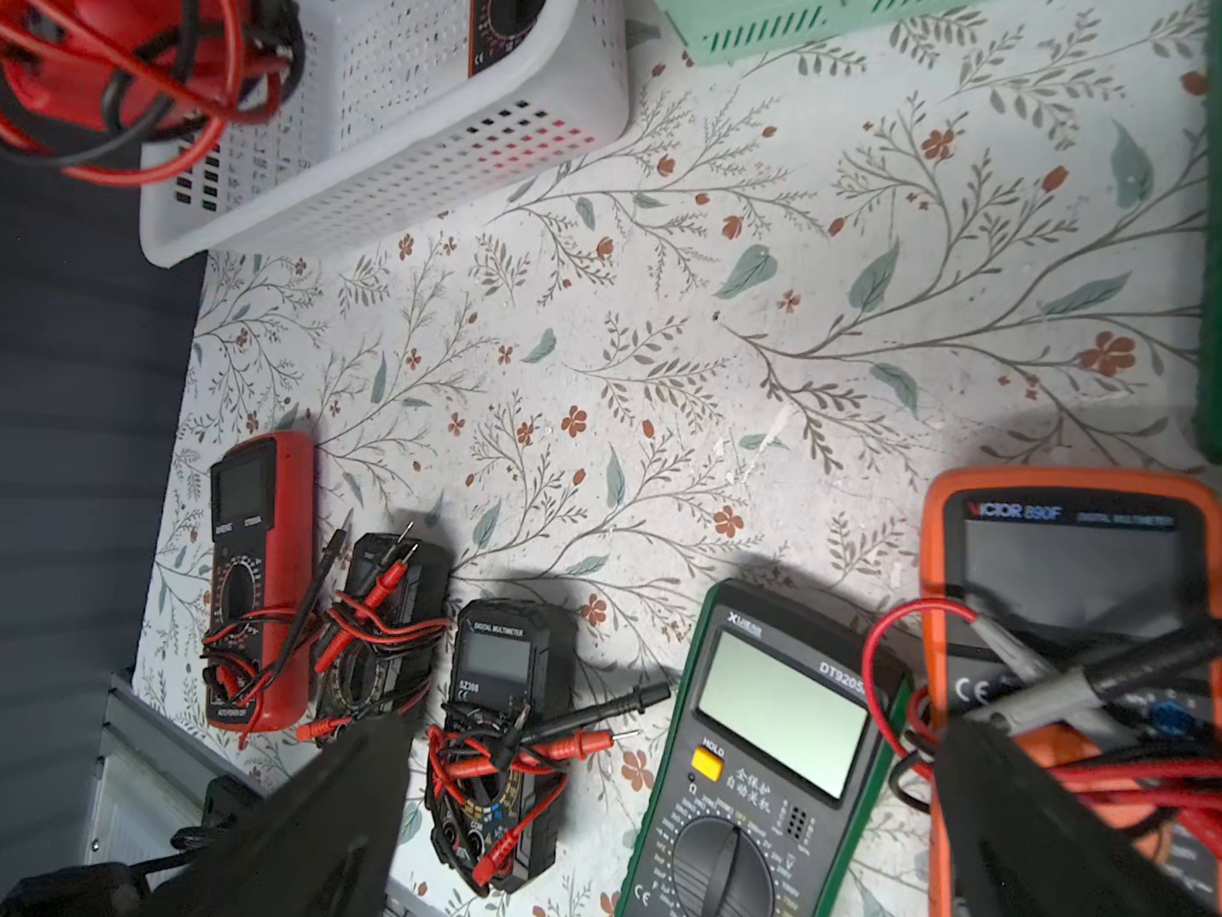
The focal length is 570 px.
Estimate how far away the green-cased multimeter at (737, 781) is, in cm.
23.2
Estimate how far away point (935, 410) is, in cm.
24.8
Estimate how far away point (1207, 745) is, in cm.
16.3
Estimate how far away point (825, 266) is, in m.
0.28
